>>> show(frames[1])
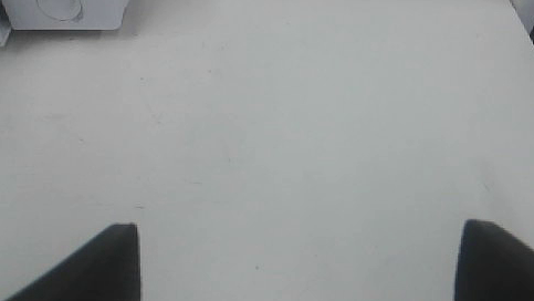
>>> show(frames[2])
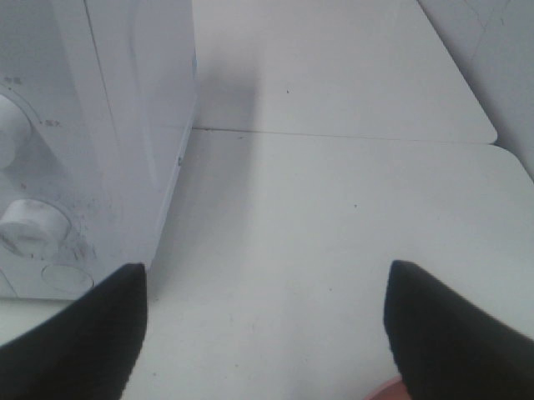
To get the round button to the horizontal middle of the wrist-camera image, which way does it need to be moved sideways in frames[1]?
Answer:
right
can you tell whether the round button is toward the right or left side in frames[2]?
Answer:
left
